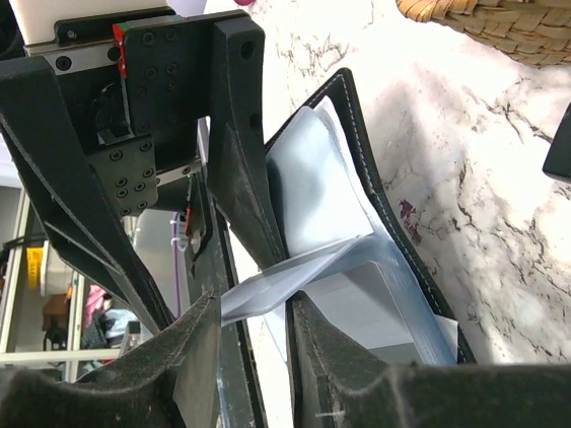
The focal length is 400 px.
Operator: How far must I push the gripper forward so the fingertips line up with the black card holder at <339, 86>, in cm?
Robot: 7.0
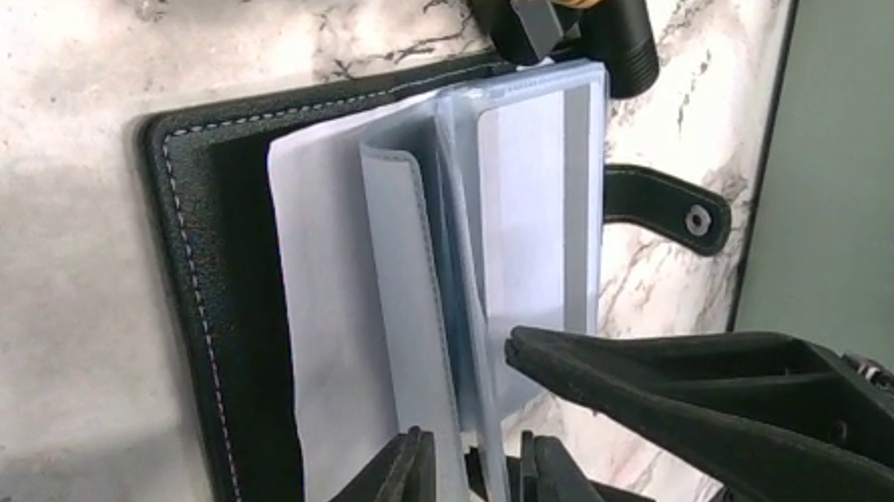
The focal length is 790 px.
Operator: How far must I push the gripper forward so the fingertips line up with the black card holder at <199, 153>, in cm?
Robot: 3.5
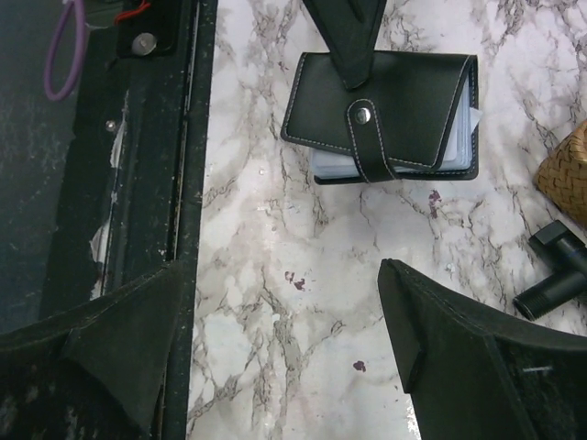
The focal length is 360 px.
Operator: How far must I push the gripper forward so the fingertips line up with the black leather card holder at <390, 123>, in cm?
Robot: 9.9
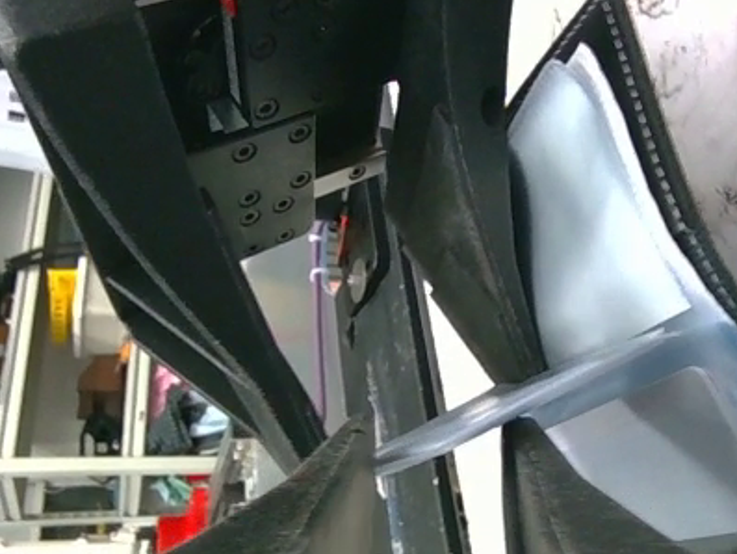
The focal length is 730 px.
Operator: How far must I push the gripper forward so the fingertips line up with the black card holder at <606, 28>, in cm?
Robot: 6.3
